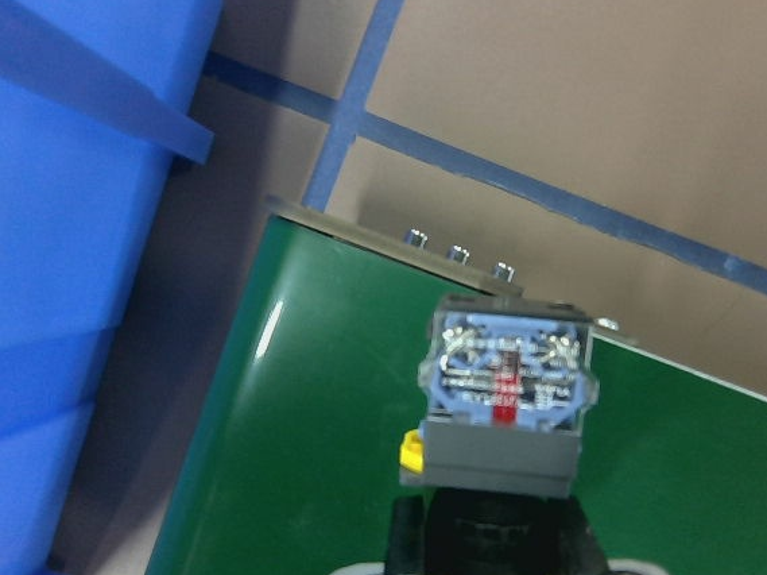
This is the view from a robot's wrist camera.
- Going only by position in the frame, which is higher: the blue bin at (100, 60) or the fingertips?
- the blue bin at (100, 60)
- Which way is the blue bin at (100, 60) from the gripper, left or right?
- left
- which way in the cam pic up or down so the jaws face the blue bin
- up
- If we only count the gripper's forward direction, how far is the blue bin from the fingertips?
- about 0.013 meters
